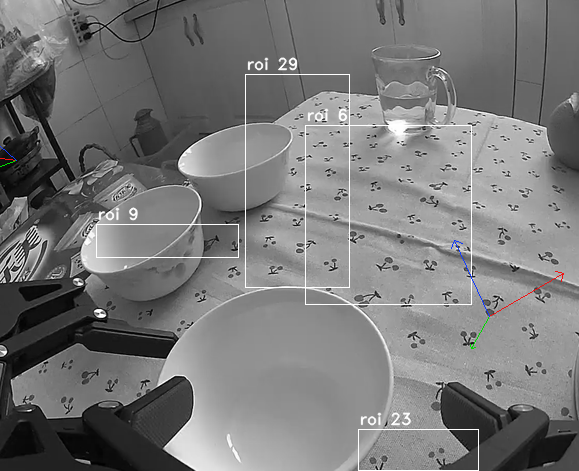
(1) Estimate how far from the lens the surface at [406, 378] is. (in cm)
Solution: I'd say 20.3 cm.
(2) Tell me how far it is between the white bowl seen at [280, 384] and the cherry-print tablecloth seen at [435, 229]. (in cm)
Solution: My estimate is 19.3 cm.
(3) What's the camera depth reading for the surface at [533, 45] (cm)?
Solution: It's roughly 82.3 cm from the lens.
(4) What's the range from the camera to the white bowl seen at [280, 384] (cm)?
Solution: Maybe 17.3 cm.
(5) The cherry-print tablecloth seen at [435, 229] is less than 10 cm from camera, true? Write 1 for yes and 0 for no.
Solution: 0
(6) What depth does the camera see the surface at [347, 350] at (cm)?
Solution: Roughly 15.9 cm.
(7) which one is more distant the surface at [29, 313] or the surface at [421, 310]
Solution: Looks like the surface at [421, 310].
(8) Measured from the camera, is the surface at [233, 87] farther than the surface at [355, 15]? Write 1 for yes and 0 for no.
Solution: 1
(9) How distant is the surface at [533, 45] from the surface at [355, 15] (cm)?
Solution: They're about 55.2 cm apart.
